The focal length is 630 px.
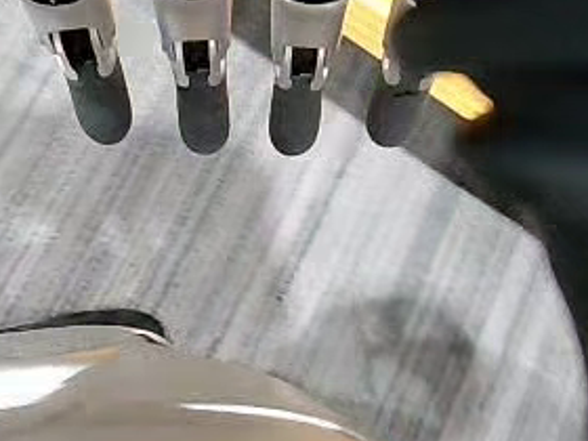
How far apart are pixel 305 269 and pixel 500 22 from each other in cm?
55.1

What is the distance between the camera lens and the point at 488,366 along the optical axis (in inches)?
25.95

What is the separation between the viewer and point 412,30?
0.074m

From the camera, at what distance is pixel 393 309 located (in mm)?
633

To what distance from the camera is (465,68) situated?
0.072 m

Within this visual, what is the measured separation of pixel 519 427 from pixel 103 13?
64.8 cm

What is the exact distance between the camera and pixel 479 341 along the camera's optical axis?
26.02 inches

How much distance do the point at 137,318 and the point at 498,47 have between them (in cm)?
52.3

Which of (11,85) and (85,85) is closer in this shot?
(85,85)

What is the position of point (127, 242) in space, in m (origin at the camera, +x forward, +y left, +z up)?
(0.559, 0.150, -0.020)

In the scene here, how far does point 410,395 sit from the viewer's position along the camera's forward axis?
62.4 cm

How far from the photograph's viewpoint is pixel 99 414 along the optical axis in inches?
6.72

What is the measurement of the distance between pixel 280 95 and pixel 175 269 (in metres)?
0.426

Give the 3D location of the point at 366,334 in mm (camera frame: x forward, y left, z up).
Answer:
(618, -70, -112)

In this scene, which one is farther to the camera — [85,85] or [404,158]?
[404,158]

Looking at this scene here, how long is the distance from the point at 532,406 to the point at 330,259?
0.263 meters

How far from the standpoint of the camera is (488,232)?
686 mm

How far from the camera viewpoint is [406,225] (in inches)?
25.73

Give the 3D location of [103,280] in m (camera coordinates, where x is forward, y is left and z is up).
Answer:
(0.547, 0.168, -0.053)

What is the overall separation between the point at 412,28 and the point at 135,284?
512 millimetres
